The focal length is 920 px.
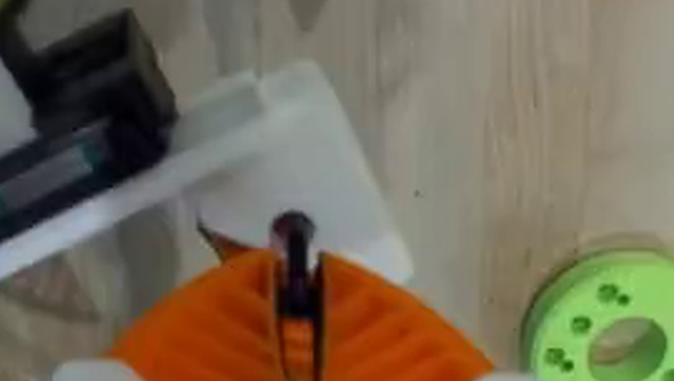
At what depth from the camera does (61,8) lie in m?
0.356

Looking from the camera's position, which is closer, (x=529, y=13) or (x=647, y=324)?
(x=529, y=13)

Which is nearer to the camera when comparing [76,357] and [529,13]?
[529,13]

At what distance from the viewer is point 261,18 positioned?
36.8 cm

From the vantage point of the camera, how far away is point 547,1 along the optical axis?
38.1cm

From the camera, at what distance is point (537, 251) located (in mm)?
424

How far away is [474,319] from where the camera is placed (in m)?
0.433

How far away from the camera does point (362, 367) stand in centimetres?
16.6

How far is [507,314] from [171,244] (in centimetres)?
16.1

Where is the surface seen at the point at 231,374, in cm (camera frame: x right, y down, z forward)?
(-1.9, 3.4, 16.5)

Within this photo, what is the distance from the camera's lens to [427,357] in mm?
168

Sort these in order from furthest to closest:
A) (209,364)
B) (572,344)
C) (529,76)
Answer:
(572,344) > (529,76) > (209,364)

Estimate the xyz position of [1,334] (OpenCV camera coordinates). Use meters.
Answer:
(-0.153, 0.065, 0.405)

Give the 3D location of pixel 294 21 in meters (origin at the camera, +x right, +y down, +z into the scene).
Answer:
(-0.017, -0.067, 0.370)

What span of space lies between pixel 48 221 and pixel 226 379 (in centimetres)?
5.2

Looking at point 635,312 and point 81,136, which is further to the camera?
point 635,312

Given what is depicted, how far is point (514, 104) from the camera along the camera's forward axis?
0.395 metres

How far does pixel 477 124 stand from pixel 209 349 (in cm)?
25.1

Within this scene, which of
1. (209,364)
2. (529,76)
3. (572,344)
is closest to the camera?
(209,364)

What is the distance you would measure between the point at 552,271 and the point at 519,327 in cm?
3.1

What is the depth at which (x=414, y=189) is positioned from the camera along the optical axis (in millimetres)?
404

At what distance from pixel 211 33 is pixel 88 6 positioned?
49 millimetres

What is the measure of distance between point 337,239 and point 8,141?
0.253 feet
